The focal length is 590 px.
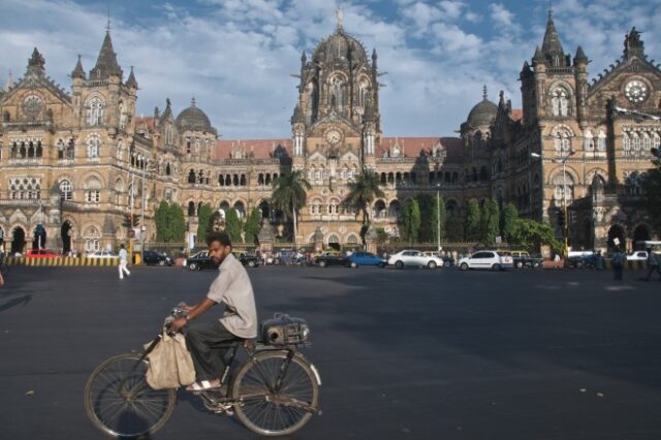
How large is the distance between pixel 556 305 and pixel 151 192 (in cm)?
5986

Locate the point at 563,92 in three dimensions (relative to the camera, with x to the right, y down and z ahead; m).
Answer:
(22.95, -12.57, 57.97)

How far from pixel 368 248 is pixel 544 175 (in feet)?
60.9

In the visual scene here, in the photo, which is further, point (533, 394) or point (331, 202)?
point (331, 202)

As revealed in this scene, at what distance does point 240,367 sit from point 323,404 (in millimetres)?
1467

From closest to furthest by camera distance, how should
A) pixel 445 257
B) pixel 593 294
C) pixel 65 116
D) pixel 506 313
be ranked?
pixel 506 313
pixel 593 294
pixel 445 257
pixel 65 116

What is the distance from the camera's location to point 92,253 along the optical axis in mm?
57844

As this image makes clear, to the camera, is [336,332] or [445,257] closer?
[336,332]

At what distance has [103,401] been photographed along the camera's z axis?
5.94 metres

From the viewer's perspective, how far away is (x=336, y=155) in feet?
239

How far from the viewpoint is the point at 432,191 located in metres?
75.9

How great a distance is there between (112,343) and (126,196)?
57179 millimetres

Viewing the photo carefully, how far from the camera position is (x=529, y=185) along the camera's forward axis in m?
61.1

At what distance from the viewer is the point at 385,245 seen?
62.7 m

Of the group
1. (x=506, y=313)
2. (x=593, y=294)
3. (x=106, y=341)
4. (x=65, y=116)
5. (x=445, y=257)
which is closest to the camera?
(x=106, y=341)

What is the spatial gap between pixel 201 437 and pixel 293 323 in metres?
1.42

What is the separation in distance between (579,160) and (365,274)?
108ft

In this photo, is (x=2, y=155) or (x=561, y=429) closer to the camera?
(x=561, y=429)

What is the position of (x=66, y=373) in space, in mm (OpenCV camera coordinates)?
(-3743, 2176, 8344)

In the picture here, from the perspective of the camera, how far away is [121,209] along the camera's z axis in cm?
6309

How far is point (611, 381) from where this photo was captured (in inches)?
312

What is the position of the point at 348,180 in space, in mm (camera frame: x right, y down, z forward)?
(2222, -4889, 72312)

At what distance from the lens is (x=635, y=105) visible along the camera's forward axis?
188 ft
